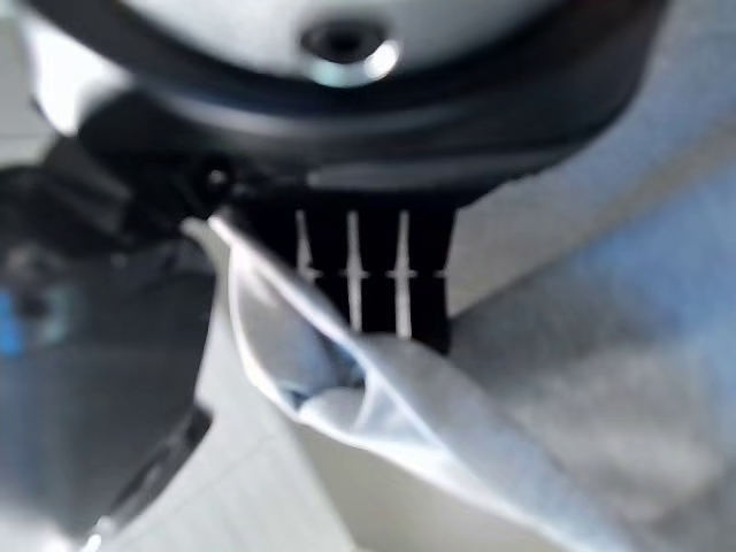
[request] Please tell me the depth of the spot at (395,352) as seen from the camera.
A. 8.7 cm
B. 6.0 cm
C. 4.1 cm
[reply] A
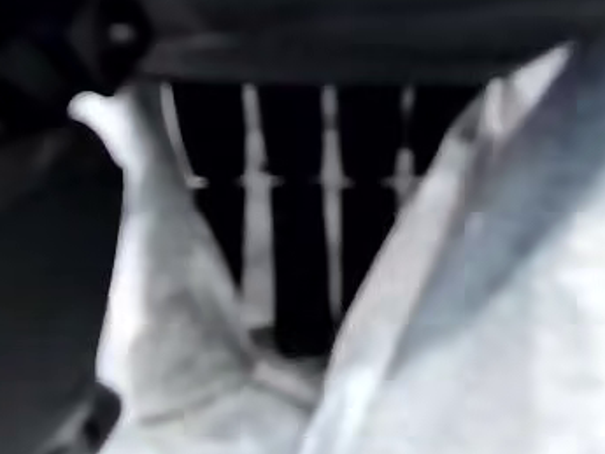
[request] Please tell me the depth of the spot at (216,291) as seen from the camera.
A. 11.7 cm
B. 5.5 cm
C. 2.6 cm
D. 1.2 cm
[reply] A
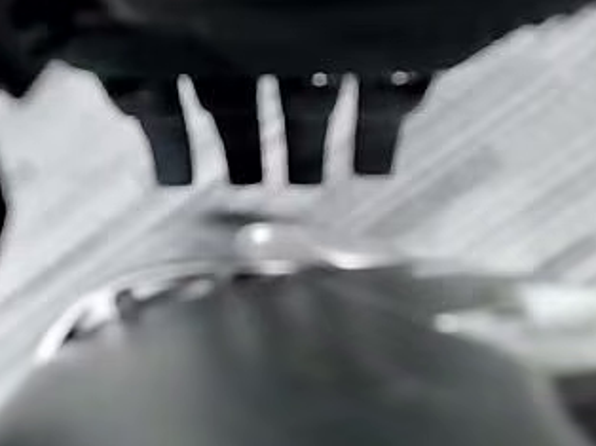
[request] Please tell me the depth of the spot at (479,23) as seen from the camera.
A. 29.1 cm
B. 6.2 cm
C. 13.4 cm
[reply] B
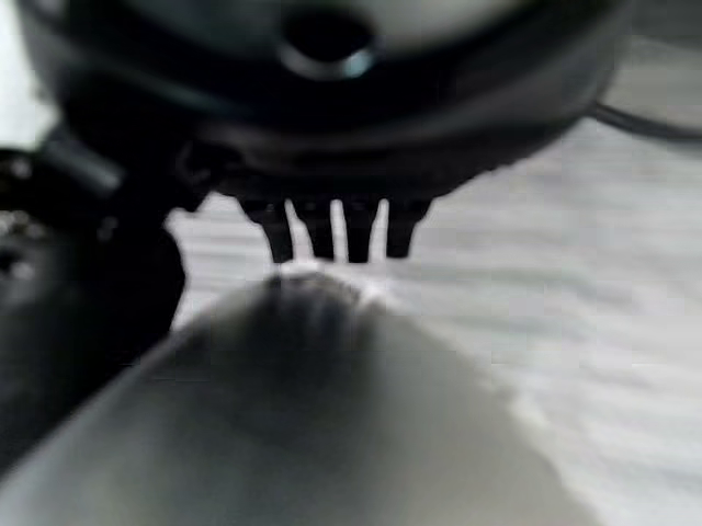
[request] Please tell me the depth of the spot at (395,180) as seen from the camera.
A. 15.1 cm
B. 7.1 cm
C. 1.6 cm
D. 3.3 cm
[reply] B
